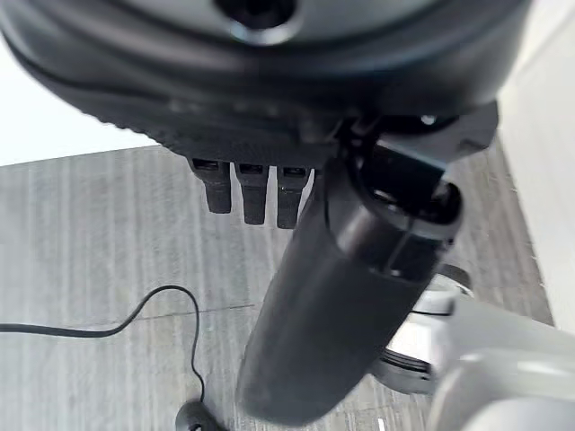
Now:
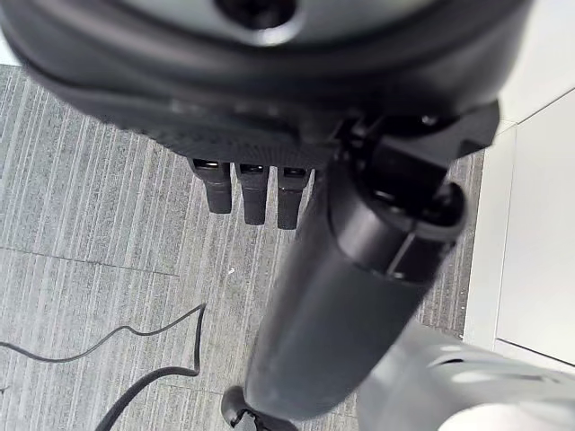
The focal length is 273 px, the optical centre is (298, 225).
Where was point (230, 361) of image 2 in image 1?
hidden
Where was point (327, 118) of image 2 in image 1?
on the gripper
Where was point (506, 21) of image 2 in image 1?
on the gripper
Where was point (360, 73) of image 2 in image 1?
on the gripper
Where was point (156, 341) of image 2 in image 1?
hidden
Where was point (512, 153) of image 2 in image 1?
[501, 94]
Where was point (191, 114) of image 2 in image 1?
on the gripper
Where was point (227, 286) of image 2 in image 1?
hidden
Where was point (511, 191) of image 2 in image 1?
[515, 126]
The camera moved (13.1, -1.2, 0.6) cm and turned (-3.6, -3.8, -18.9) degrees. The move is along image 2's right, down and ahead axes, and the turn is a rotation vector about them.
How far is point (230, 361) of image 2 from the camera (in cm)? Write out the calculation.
Same point in image 1: hidden, so can't triangulate
Depth: about 60.0 cm
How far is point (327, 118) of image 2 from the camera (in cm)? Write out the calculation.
Same point in image 1: it moves with the camera, so can't triangulate
Depth: about 5.0 cm
